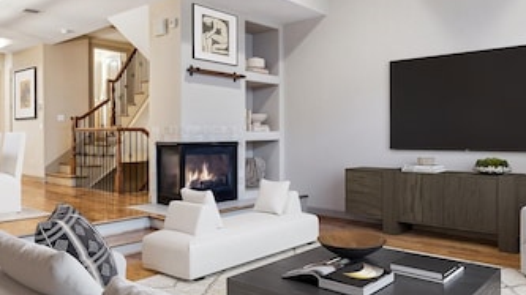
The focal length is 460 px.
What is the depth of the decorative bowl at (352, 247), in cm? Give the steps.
Edge pixels: (318, 241), (384, 244)
Actual span ~ 38.7 cm
Span in pixels = sqrt((384 - 318)**2 + (244 - 241)**2) = 66 px
Distance from the camera = focal length * actual span / span in pixels = 460 * 38.7 / 66 = 269.7 cm
